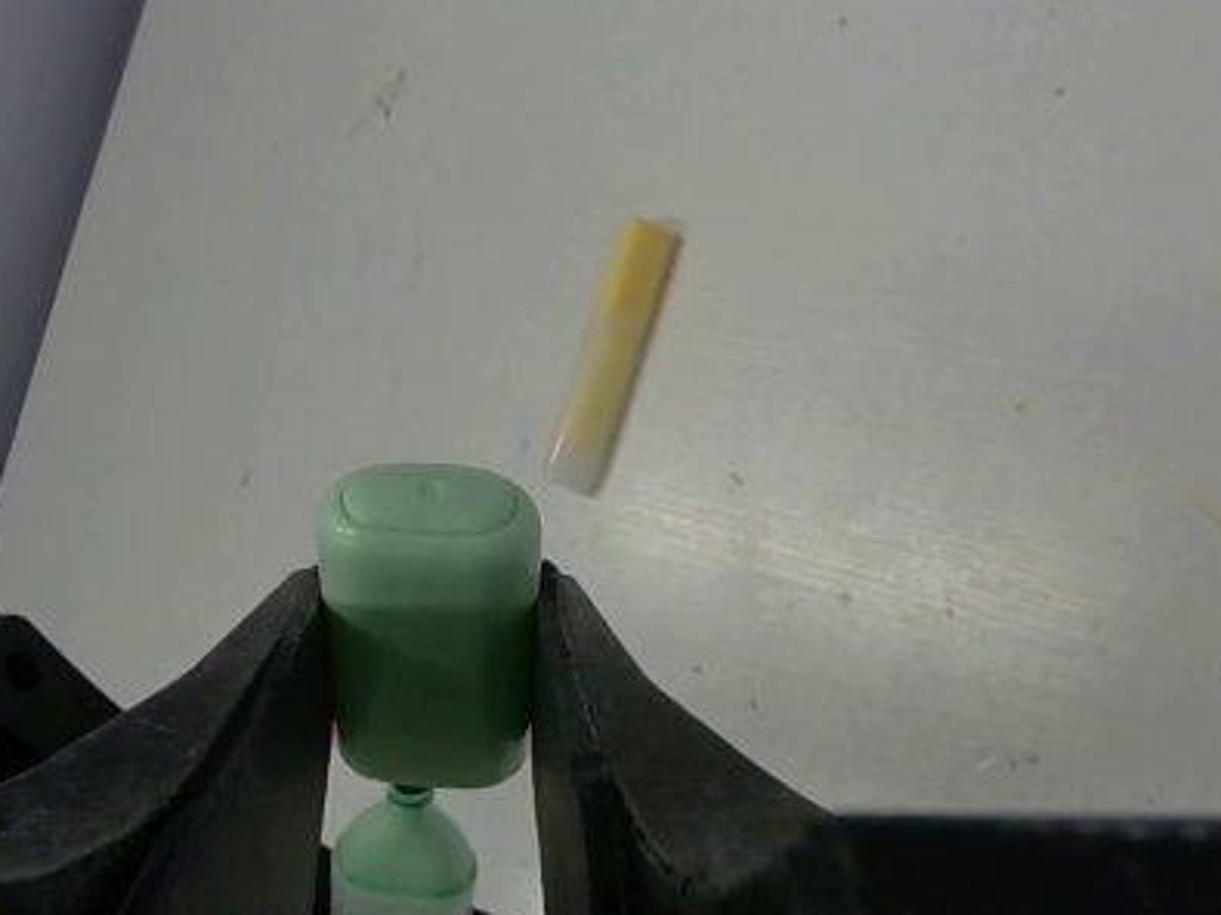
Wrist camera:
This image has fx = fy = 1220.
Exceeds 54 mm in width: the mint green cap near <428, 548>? No
